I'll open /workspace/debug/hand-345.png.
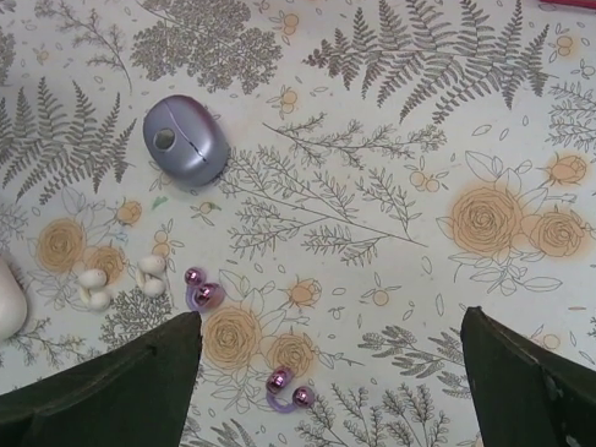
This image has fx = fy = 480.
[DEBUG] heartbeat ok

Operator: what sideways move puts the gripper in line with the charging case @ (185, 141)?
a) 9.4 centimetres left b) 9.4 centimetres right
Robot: a
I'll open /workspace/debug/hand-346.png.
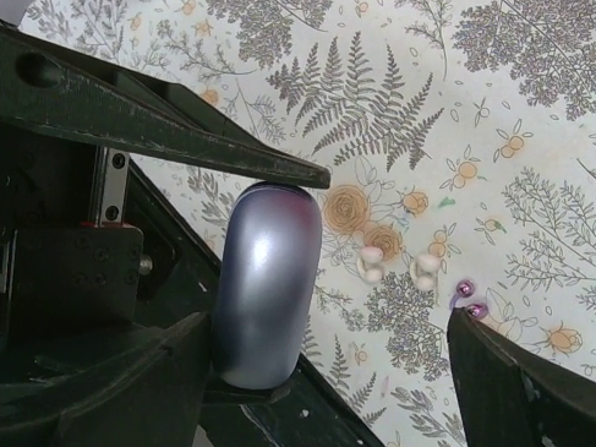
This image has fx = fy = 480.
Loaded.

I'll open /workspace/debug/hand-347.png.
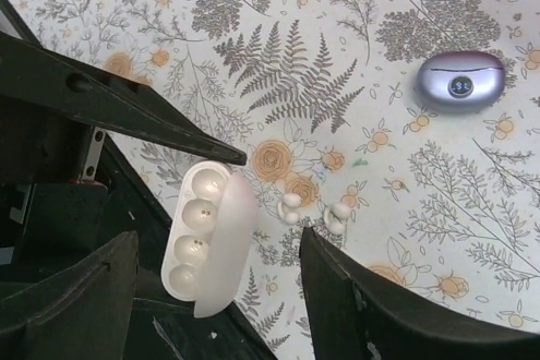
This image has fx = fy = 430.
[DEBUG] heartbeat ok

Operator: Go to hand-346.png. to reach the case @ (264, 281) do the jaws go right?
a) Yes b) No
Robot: b
